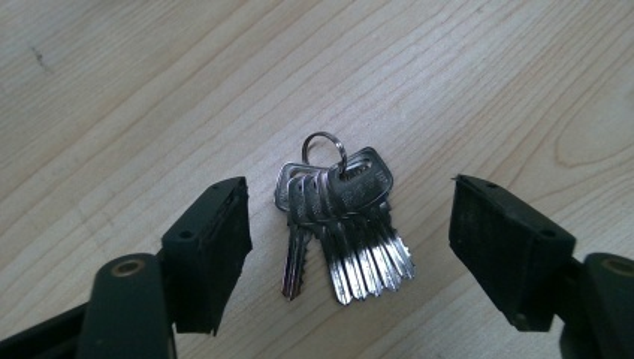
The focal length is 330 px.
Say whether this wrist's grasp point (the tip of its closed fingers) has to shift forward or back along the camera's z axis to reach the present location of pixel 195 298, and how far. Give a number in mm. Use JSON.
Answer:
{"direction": "back", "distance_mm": 44}

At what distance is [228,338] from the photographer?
0.124 m

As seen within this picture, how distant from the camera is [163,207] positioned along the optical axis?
0.431 feet

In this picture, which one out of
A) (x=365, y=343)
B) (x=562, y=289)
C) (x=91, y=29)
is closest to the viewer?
(x=562, y=289)

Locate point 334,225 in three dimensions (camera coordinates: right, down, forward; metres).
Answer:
(0.006, 0.017, 0.125)

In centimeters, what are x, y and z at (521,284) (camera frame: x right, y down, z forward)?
(4.4, 2.3, 7.0)

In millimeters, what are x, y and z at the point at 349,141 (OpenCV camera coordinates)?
(13, -15, 130)

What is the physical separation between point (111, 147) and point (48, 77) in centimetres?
4.4

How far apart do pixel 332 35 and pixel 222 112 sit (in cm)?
5.6

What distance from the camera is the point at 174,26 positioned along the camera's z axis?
0.457 feet

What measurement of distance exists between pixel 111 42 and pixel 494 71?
162mm

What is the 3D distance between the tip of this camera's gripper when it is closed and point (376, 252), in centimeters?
2.6

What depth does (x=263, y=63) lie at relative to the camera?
135 mm

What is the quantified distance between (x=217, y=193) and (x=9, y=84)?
0.131 m

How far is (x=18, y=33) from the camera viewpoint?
0.144m

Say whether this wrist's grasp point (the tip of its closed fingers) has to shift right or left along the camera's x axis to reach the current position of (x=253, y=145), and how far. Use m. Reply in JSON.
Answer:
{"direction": "left", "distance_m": 0.035}

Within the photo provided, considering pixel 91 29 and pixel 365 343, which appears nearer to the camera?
pixel 365 343

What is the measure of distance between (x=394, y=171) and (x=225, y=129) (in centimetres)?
7.0

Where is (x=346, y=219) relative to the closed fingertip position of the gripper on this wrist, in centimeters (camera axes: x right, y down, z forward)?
(0.2, 0.8, 1.2)

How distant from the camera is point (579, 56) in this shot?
0.419ft

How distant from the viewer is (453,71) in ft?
0.427

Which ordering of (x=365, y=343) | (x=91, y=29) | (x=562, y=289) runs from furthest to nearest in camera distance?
(x=91, y=29)
(x=365, y=343)
(x=562, y=289)

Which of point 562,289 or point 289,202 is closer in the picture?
point 562,289

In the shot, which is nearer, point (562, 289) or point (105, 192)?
point (562, 289)

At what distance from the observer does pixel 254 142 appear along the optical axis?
0.432 ft

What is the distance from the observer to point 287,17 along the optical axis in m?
0.137

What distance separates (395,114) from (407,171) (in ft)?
0.076
